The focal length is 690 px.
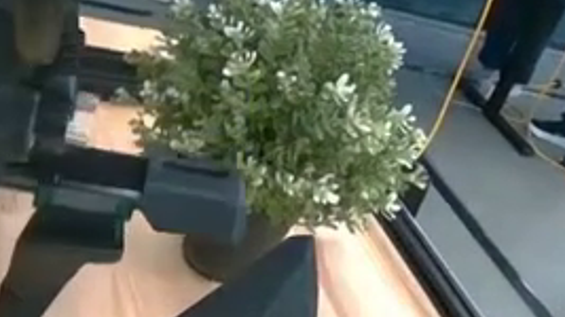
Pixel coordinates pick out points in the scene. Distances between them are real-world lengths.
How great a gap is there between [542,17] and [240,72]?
307.4 centimetres

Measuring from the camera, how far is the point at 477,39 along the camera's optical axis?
10.866 ft

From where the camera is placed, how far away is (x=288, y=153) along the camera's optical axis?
41.5 centimetres

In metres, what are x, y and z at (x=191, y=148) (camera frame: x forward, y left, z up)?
(0.408, 0.050, 0.006)

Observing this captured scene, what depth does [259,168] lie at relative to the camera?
0.403m

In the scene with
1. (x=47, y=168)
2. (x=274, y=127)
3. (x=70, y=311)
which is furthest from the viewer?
(x=70, y=311)

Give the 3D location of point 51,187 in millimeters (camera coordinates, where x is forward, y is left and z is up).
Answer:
(218, 67, -8)

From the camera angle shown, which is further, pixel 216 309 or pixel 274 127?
pixel 274 127

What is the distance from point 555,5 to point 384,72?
9.695ft

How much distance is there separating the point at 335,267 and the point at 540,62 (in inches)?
129.28

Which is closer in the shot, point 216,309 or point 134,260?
point 216,309

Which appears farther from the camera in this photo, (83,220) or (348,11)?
(348,11)

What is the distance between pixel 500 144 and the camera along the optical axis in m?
3.197

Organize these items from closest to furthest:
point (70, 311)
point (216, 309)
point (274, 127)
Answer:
point (216, 309) < point (274, 127) < point (70, 311)

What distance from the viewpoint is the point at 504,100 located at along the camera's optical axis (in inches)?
132.31

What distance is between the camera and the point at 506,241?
8.003 ft

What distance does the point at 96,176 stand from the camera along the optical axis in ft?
0.727

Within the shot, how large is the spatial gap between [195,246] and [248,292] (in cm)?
42.7

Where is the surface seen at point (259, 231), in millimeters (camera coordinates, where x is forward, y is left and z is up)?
(476, 14, -49)

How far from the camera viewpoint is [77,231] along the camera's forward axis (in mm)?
216

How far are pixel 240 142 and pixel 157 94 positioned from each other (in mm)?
63

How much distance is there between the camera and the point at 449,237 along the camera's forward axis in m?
2.384

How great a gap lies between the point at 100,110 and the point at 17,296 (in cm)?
45.6
